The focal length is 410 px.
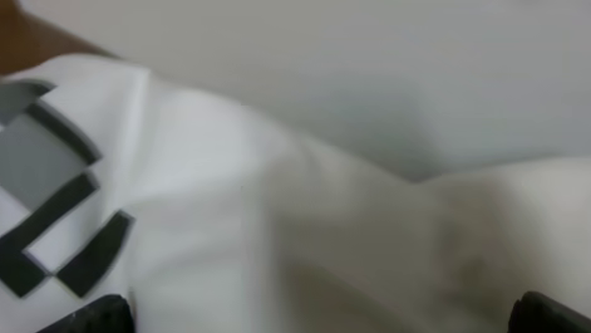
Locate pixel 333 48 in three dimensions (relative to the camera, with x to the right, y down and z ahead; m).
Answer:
(0.019, -0.059, 0.206)

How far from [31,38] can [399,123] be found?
11.38 inches

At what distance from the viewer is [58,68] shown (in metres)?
0.145

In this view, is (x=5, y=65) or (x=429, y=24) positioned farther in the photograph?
(x=5, y=65)

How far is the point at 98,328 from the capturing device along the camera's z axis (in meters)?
0.083

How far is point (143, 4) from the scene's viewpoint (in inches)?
10.43

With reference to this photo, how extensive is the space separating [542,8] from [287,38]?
4.75 inches

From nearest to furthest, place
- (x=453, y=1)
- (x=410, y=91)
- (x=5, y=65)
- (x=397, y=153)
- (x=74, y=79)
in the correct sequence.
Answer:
(x=74, y=79) < (x=453, y=1) < (x=410, y=91) < (x=397, y=153) < (x=5, y=65)

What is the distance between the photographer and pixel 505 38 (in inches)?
6.19

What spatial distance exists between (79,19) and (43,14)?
48 millimetres

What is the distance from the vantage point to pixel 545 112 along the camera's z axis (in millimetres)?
165

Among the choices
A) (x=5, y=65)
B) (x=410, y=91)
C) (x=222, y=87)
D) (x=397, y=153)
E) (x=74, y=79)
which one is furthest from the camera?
(x=5, y=65)

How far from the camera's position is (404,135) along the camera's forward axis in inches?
8.33

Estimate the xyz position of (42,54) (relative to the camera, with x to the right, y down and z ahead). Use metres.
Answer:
(-0.185, -0.082, 0.311)

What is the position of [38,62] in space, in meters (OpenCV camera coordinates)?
(-0.183, -0.074, 0.304)

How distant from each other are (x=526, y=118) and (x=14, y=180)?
0.608 feet

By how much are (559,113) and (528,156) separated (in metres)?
0.025

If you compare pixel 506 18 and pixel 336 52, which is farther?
pixel 336 52

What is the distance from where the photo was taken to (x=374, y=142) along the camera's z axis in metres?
0.226

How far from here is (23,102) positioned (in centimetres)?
13.0

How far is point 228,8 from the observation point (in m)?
0.227

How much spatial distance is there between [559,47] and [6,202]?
0.608 feet

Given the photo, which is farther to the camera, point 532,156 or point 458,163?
point 458,163
